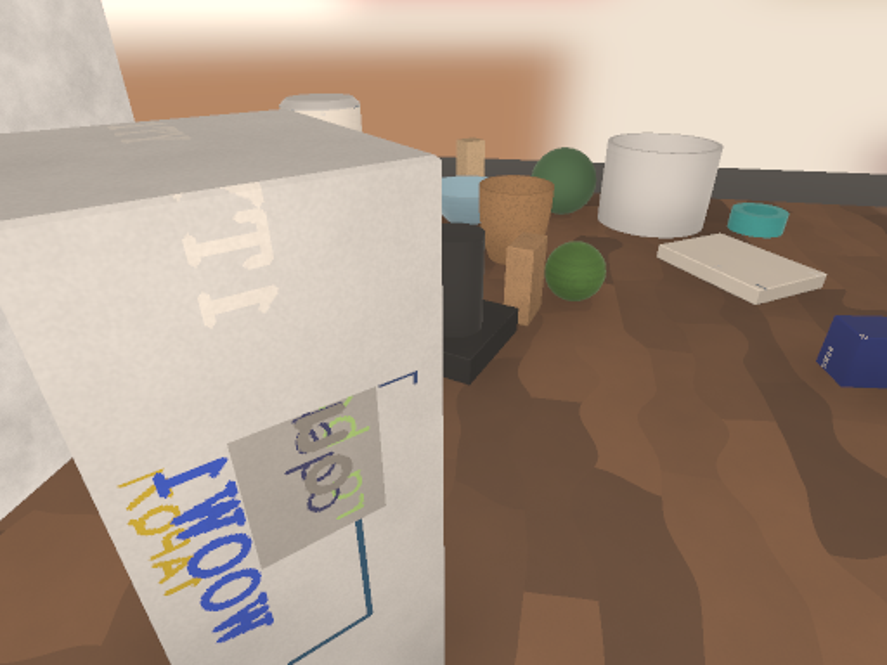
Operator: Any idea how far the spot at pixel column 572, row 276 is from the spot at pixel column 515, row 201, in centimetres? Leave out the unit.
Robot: 8.5
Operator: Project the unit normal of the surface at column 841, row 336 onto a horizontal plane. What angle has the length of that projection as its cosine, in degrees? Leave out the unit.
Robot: 0
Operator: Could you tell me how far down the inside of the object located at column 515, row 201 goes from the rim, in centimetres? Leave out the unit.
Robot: 5.5
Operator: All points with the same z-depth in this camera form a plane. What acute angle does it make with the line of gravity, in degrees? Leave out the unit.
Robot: 30
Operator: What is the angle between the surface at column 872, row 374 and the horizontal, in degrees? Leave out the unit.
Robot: 90
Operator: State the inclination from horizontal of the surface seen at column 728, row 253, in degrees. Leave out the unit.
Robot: 0
